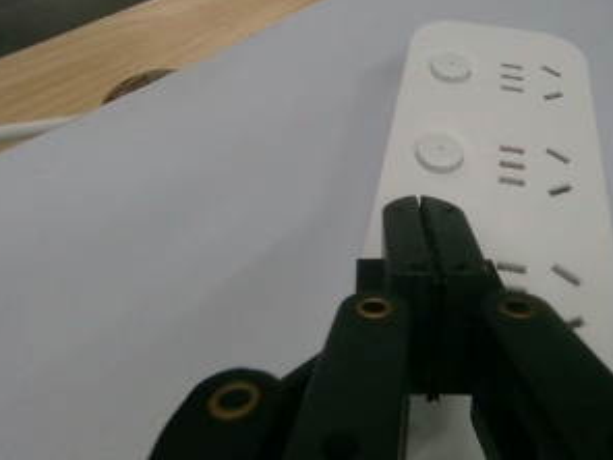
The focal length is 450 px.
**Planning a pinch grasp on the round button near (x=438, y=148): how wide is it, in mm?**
around 14 mm

